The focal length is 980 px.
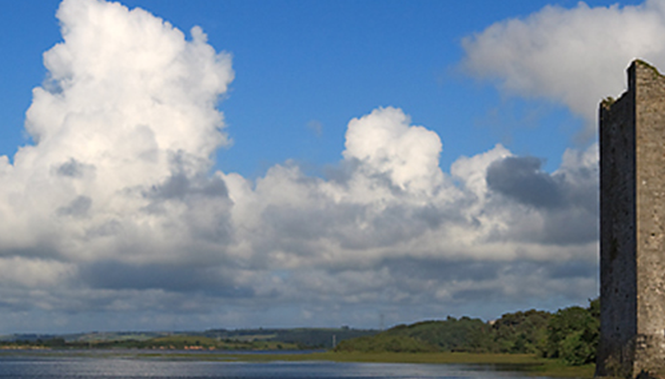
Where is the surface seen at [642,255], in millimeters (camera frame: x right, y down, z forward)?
(15987, 3395, 49451)

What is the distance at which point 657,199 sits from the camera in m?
49.6

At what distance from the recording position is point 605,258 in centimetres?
5665

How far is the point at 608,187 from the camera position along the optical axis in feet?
185

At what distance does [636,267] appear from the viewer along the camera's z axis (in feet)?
163

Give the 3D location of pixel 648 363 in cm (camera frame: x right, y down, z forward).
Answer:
(1610, 890, 4878)

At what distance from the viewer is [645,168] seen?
49862 millimetres

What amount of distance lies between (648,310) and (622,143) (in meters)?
9.61

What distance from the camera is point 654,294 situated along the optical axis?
1937 inches

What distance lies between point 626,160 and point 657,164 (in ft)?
8.29

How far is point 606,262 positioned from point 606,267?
32 centimetres

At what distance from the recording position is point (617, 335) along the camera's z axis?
5354cm

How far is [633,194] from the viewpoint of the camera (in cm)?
5052

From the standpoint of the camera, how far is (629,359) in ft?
166

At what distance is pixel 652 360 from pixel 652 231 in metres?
6.65

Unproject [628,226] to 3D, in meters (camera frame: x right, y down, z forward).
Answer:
(15.93, 1.96, 51.83)
